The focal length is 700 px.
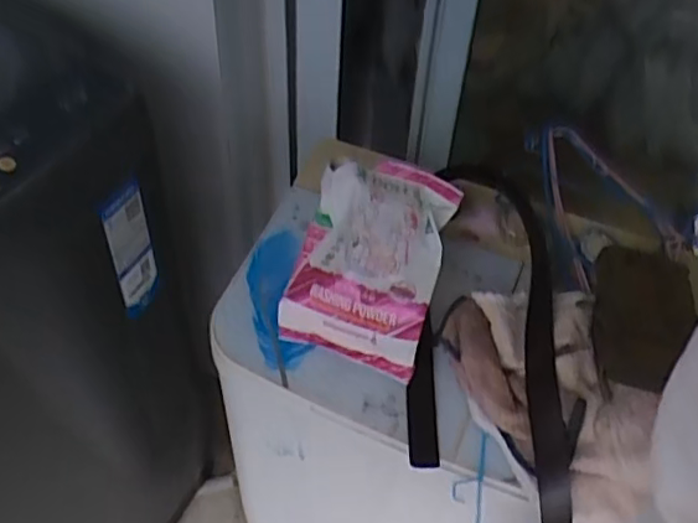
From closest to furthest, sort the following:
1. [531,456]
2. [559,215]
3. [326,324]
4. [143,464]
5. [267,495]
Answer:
1. [531,456]
2. [326,324]
3. [559,215]
4. [267,495]
5. [143,464]

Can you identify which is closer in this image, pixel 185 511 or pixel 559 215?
pixel 559 215

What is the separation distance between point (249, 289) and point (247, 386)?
12.1cm

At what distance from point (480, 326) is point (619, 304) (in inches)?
6.41

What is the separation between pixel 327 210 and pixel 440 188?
13.8 centimetres

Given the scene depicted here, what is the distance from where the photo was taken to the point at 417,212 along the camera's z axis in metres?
0.778

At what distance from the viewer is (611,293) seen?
77.4 centimetres

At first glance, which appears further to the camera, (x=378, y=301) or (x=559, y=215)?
(x=559, y=215)

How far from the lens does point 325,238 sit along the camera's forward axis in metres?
0.813

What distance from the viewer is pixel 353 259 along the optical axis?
0.754m

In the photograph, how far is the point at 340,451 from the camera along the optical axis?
0.821m

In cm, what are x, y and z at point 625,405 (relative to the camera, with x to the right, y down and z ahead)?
(28.2, 14.8, 70.6)

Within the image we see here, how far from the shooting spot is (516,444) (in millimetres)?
717

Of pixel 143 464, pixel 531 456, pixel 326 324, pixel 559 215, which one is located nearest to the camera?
pixel 531 456

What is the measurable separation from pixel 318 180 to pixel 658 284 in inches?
19.64

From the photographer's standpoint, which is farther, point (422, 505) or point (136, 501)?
point (136, 501)

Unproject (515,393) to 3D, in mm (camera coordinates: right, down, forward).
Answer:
(169, 135, 708)

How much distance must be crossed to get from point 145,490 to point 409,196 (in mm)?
864

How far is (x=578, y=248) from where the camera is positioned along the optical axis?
86.8cm

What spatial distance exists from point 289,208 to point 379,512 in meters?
0.412

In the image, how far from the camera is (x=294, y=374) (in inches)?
31.54

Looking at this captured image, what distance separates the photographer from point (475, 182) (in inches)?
36.12

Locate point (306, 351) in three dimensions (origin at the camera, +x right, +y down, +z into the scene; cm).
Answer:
(-4.9, 10.4, 81.3)
